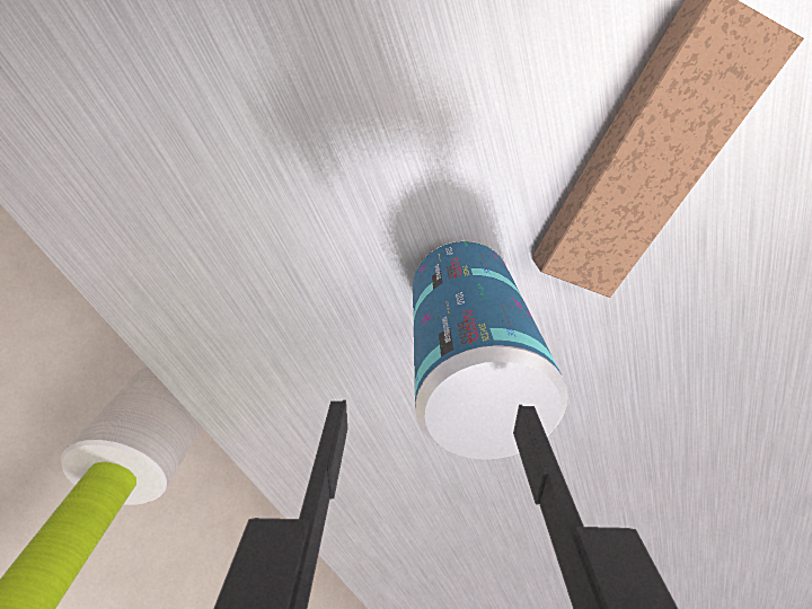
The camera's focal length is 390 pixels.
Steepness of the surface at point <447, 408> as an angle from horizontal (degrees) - 0°
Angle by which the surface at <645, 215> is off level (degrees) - 0°
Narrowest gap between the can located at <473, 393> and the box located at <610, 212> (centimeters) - 1.7 cm
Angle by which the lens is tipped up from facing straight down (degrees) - 30°
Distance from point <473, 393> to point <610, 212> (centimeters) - 14.1 cm
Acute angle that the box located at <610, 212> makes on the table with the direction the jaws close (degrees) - 70°
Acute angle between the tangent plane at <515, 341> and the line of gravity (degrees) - 0°
